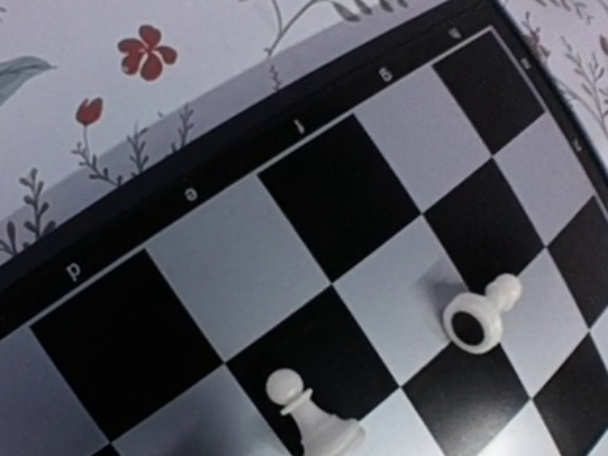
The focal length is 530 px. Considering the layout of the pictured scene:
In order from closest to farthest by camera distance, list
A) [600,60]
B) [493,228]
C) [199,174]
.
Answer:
[199,174], [493,228], [600,60]

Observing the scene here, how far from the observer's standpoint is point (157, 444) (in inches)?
4.27

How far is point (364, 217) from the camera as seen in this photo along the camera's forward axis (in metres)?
0.132

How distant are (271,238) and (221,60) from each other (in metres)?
0.057

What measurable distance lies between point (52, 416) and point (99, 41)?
0.100 meters

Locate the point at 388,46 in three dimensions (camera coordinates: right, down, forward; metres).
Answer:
(0.024, -0.051, 0.143)

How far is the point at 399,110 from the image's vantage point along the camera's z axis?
0.463 ft

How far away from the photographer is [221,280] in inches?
4.68

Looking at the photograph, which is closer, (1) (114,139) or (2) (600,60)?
(1) (114,139)

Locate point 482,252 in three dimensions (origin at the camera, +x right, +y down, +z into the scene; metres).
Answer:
(0.049, 0.006, 0.142)

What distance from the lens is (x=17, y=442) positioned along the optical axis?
0.325ft

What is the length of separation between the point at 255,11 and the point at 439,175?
0.239ft

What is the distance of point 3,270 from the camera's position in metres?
0.105

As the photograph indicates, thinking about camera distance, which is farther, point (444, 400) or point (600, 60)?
point (600, 60)

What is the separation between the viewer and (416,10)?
0.560 ft

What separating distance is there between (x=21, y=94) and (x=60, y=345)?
70mm

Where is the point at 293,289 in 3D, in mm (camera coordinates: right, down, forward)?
(-3, 14, 124)

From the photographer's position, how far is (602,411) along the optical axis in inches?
5.83

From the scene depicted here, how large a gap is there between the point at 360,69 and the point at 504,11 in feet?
0.213

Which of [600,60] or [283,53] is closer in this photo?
[283,53]

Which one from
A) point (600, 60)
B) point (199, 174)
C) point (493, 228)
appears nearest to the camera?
point (199, 174)

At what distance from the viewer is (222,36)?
147 mm

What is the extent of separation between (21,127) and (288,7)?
3.42 inches
